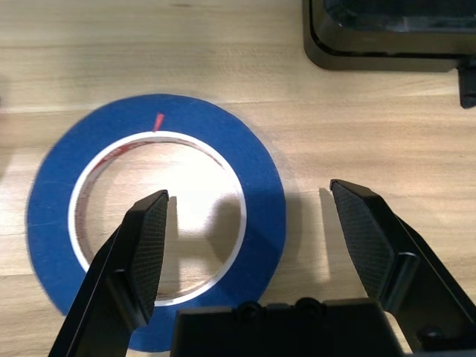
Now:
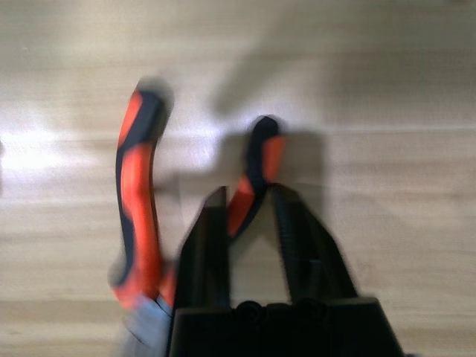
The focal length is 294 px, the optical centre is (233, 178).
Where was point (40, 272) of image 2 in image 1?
out of view
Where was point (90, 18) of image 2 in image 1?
out of view
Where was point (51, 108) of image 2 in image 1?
out of view
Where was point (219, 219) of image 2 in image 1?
on the gripper
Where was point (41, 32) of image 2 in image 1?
out of view
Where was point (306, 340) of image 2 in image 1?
on the gripper
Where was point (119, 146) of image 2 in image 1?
out of view
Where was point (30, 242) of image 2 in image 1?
out of view
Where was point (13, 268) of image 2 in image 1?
out of view
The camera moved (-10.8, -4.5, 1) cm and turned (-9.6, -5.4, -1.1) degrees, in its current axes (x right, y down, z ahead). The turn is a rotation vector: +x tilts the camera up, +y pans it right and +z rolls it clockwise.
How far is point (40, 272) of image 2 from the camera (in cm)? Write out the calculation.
In image 1: out of view, so can't triangulate
Estimated depth ≈ 16.5 cm
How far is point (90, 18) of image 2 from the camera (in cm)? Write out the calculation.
In image 1: out of view, so can't triangulate
Estimated depth ≈ 14.5 cm
